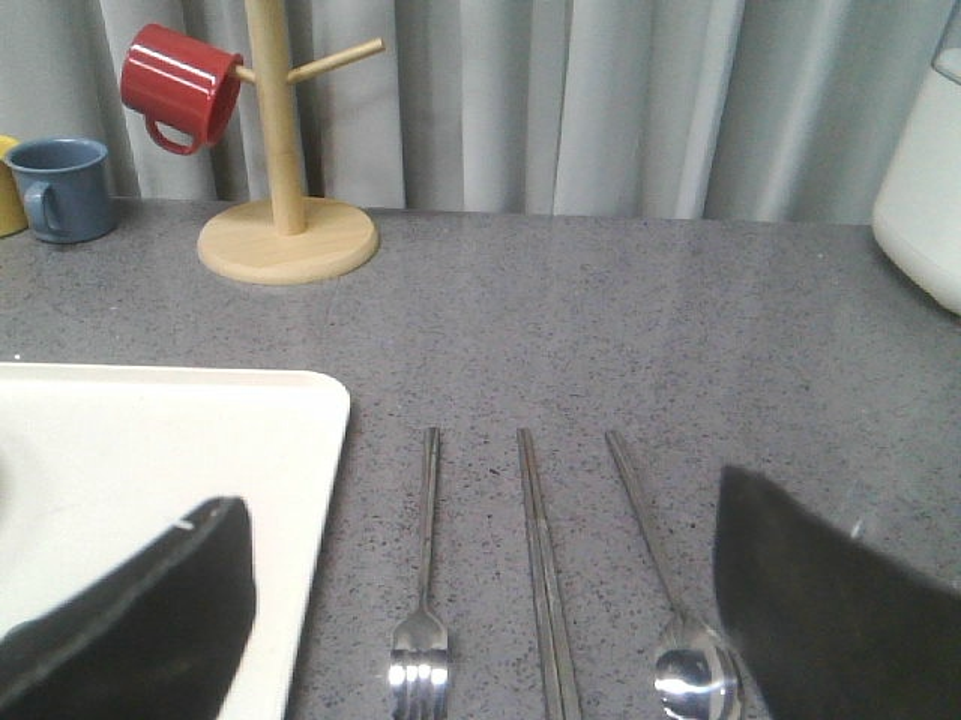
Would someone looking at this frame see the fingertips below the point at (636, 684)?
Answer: Nope.
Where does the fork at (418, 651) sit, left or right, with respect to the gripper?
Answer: The fork at (418, 651)? left.
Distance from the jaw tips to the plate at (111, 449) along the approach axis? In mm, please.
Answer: 274 millimeters forward.
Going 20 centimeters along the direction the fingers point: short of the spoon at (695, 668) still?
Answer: Nope
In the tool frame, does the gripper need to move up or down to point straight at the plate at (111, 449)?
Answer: The gripper should go down.
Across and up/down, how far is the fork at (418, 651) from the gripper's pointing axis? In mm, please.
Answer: Go 29 millimeters to the left and 169 millimeters down.
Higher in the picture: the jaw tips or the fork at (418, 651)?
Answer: In the picture, the jaw tips appear higher than the fork at (418, 651).
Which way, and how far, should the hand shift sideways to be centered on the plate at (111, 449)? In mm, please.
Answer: Looks like 211 millimeters to the left.
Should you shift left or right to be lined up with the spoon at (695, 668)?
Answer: Right, that's it.
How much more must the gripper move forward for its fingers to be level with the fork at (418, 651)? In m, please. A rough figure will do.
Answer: Looks like 0.16 meters.
